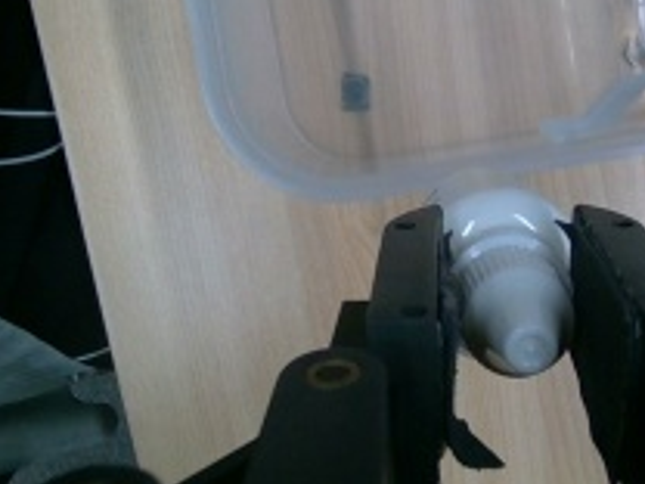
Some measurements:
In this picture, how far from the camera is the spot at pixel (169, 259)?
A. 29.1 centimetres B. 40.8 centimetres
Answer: A
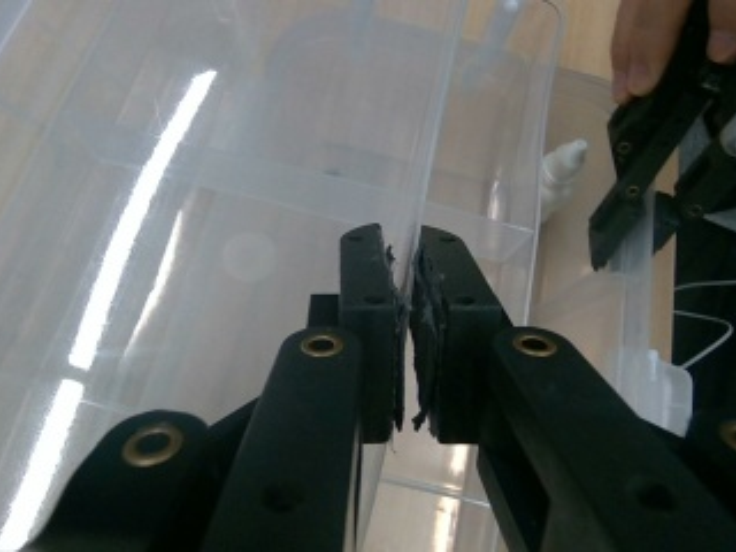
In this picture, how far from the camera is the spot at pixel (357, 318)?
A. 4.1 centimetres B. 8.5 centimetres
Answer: B
